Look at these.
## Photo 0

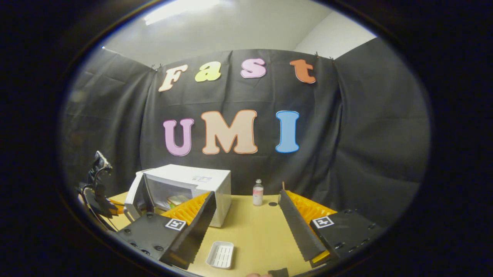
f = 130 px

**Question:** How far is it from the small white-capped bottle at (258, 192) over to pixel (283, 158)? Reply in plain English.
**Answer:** I get 32.1cm.

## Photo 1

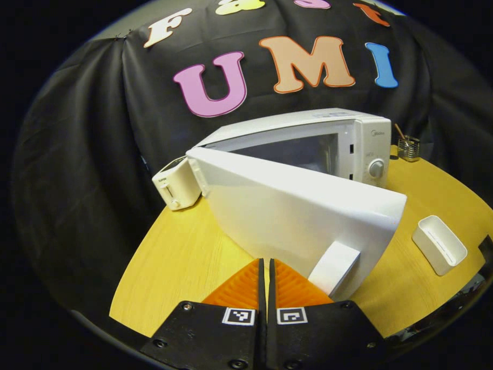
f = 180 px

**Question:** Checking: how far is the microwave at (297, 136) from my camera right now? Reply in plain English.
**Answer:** 27.5cm.

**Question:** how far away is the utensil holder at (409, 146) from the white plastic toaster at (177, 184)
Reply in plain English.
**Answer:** About 85.7cm, straight-line.

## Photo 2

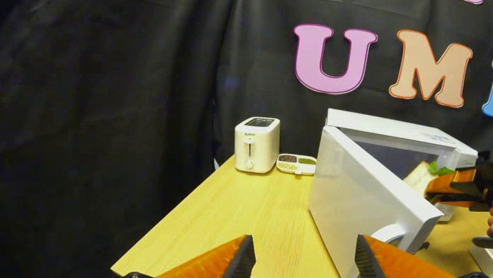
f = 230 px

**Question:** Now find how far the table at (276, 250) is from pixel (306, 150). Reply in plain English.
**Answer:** Roughly 57.7cm in a straight line.

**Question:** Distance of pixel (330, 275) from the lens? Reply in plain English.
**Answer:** Looks like 29.8cm.

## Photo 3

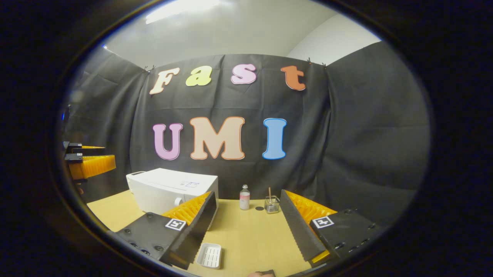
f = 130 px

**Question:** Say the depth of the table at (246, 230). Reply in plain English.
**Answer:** Depth: 46.7cm.

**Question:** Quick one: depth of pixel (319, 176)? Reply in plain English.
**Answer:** Close to 81.3cm.

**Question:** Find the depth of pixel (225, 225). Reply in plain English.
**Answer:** Roughly 49.2cm from the viewpoint.

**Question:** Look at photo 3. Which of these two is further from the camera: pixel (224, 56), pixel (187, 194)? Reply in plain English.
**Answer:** Pixel (224, 56) is the more distant one.

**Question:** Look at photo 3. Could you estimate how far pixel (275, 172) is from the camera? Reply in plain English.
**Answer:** The depth is 84.2cm.

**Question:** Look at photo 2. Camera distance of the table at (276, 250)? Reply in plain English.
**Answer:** Estimated at 37.2cm.

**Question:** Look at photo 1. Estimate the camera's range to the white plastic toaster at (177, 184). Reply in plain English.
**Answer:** 52.4cm from the camera.

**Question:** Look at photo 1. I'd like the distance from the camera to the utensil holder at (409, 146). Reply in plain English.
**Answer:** It's about 42.2cm away.

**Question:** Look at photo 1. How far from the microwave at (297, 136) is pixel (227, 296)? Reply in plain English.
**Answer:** Best guess: 27.4cm.

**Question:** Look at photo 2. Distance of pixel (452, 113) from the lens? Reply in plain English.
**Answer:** Roughly 59.9cm from the viewpoint.

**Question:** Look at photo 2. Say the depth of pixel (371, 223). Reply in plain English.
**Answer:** I'd say 22.2cm.

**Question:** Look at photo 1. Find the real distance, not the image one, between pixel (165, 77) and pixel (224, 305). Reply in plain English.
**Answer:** My estimate is 83.5cm.

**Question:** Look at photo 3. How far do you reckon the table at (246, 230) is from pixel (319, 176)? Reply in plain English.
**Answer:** 68.9cm or so.

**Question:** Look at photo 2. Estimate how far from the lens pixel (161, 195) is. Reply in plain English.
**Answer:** Estimated at 72.5cm.

